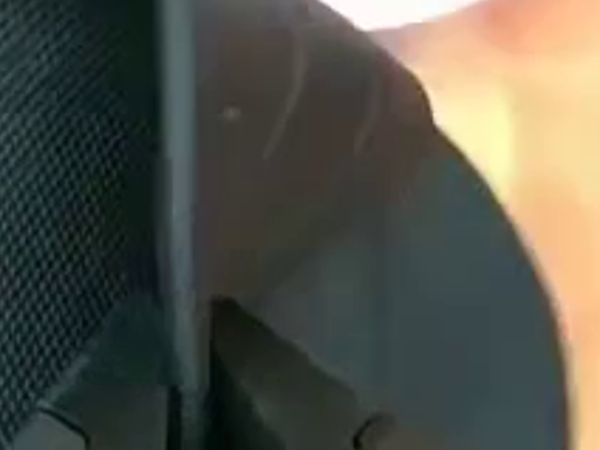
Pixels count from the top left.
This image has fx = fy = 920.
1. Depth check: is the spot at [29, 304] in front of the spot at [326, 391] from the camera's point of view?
Nope
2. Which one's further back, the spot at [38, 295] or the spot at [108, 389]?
My answer is the spot at [38, 295].
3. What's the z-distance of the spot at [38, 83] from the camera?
Looks like 12.2 cm.
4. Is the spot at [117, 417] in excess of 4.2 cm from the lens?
Yep
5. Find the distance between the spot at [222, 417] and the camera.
About 8.4 cm.
